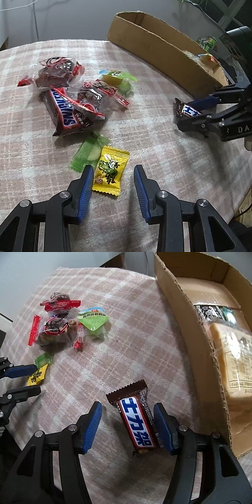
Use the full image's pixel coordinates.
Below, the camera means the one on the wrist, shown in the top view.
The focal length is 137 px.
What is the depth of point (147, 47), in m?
0.202
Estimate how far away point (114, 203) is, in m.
0.119
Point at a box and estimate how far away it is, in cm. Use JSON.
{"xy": [161, 46], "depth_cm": 18.4}
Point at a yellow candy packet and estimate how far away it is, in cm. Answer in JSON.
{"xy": [110, 171], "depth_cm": 12.3}
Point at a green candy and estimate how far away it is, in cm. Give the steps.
Location: (87, 153)
Endpoints: (79, 148), (99, 158)
Size in the image = √((99 - 79)² + (158 - 148)²) = 22 px
Real size ≈ 2.3 cm
Distance = focal length × real size / size in the image = 137 × 2.3 / 22 = 14.3 cm
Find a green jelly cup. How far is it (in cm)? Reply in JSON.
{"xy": [118, 80], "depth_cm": 15.9}
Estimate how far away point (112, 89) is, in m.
0.136
